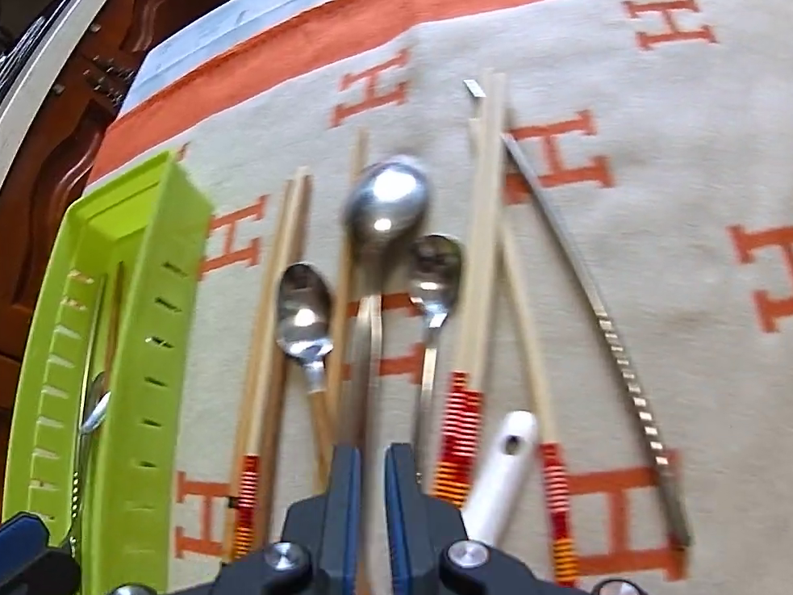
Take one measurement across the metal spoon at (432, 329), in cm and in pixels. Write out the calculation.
True span ≈ 7.4 cm
Endpoints: (428, 425), (437, 234)
Span in the image = √((437 - 428)² + (425 - 234)²) = 191 px
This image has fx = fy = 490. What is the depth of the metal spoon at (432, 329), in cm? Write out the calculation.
Depth = focal length · true span / span in the image = 490 · 7.4 / 191 = 19.0 cm
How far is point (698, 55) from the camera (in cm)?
17.2
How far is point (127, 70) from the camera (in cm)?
58.4
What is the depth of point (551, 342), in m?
0.168
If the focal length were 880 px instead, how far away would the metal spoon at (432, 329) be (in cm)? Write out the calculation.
Depth = focal length · true span / span in the image = 880 · 7.4 / 191 = 34.1 cm
